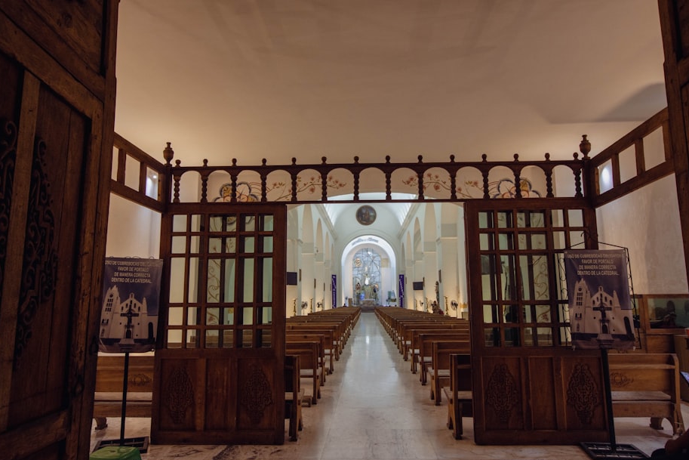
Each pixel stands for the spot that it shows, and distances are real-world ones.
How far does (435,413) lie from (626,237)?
5.56 meters

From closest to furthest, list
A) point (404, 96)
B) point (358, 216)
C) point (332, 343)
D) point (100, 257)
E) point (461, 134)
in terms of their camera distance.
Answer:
point (100, 257) < point (404, 96) < point (461, 134) < point (332, 343) < point (358, 216)

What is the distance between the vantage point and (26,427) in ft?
4.98

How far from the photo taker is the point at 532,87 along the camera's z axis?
18.4ft

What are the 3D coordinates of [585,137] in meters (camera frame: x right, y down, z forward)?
(2.71, -1.04, 5.10)

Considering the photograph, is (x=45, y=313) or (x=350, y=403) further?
(x=350, y=403)

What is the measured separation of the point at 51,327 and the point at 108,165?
2.43ft

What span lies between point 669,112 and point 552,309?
340cm

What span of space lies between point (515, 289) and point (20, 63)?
487 centimetres

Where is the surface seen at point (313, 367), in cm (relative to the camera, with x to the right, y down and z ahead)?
(-45, 199, 663)

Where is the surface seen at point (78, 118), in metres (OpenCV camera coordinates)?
(-1.09, -0.46, 1.86)

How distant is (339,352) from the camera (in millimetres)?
11532

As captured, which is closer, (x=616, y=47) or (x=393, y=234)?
(x=616, y=47)

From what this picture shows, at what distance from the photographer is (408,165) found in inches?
213

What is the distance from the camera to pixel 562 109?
6.27 m

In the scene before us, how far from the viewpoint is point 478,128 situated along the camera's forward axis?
275 inches

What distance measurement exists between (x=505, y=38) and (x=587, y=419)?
408cm

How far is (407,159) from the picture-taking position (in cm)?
845

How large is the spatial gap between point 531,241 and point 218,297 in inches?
144

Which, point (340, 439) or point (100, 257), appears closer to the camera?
point (100, 257)

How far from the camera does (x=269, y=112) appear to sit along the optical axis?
249 inches

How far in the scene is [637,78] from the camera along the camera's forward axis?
5418 mm

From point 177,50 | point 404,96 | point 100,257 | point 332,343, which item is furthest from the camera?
point 332,343
